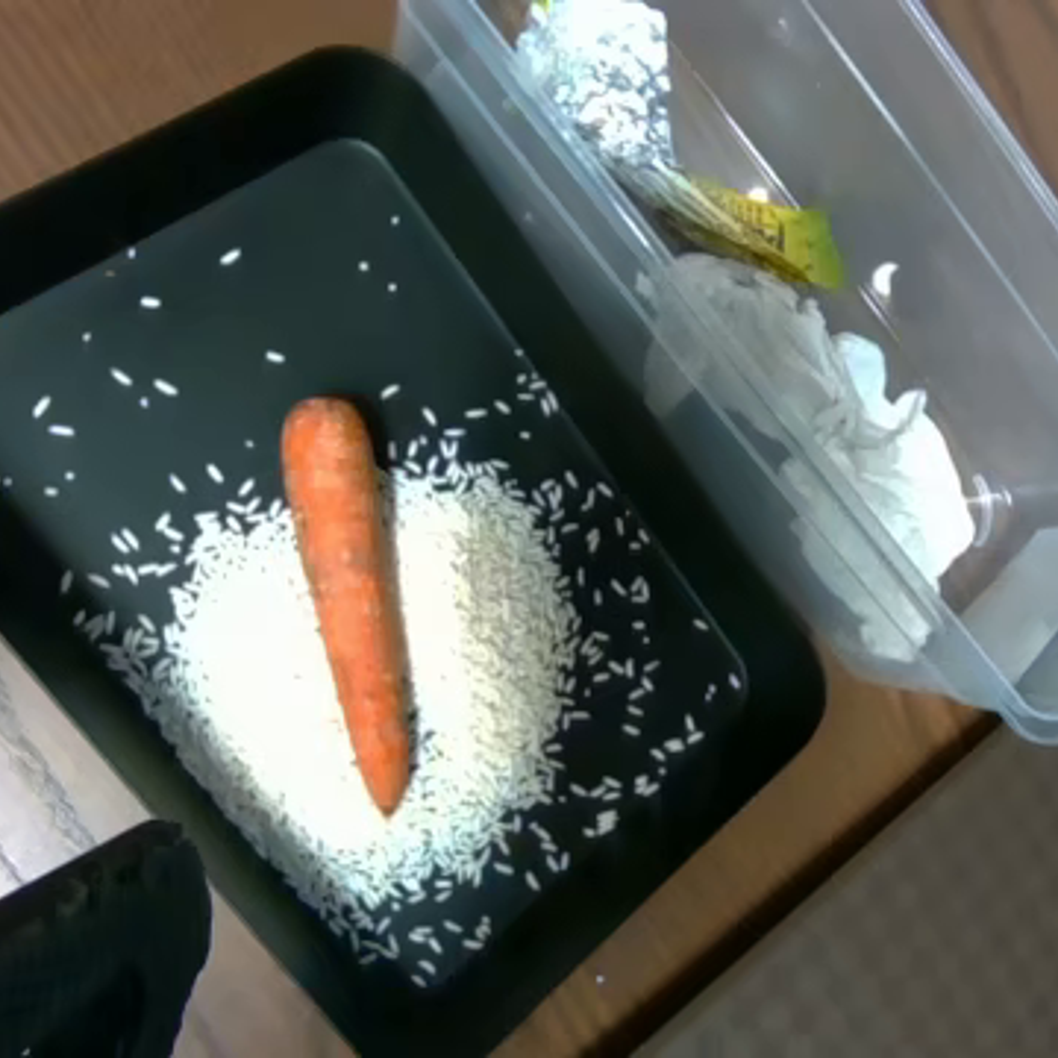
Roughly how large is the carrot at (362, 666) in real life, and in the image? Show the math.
Actual span ≈ 13.2 cm
Edges: (318, 398), (387, 812)
Apparent span = √((387 − 318)² + (812 − 398)²) = 420 px
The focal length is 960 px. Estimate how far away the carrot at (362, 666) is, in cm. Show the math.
Depth = focal length × actual span / apparent span = 960 × 13.2 / 420 = 30.2 cm
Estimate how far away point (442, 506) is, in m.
0.327
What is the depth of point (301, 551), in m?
0.295
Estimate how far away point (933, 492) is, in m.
0.376
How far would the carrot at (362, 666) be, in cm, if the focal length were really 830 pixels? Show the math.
Depth = focal length × actual span / apparent span = 830 × 13.2 / 420 = 26.1 cm
